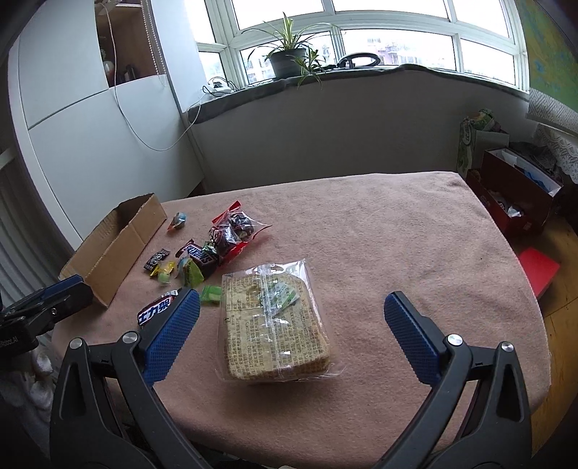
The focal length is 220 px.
**Depth estimate for the spot at 228,378, please. Give it in mm. Number only.**
141

**Is the camera closer to the spot at 180,364 than to the spot at 286,254?**
Yes

**From the viewpoint of this shot, is the spot at 189,135 under 2000mm away?**
Yes

